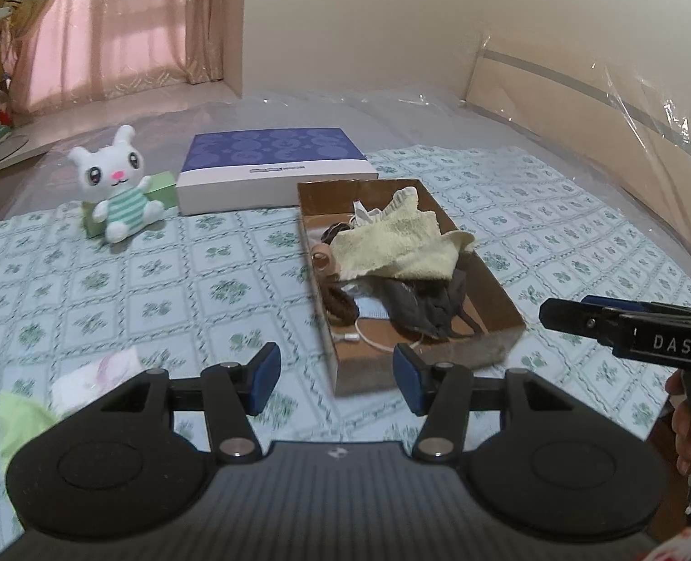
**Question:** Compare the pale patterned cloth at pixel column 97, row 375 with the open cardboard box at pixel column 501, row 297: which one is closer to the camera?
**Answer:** Out of the pale patterned cloth at pixel column 97, row 375 and the open cardboard box at pixel column 501, row 297, closest to the camera is the pale patterned cloth.

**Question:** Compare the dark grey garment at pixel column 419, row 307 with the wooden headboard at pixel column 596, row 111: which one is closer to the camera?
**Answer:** Out of the dark grey garment at pixel column 419, row 307 and the wooden headboard at pixel column 596, row 111, closest to the camera is the dark grey garment.

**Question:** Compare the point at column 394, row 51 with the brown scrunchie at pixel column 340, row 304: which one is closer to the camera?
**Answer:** Out of the point at column 394, row 51 and the brown scrunchie at pixel column 340, row 304, closest to the camera is the brown scrunchie at pixel column 340, row 304.

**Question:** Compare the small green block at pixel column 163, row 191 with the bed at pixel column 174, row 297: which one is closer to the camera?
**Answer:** Out of the small green block at pixel column 163, row 191 and the bed at pixel column 174, row 297, closest to the camera is the bed.

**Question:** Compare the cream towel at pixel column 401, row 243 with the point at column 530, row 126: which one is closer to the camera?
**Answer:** Out of the cream towel at pixel column 401, row 243 and the point at column 530, row 126, closest to the camera is the cream towel at pixel column 401, row 243.

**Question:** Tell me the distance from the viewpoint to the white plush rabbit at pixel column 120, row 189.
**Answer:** The camera is separated from the white plush rabbit at pixel column 120, row 189 by 43.2 centimeters.

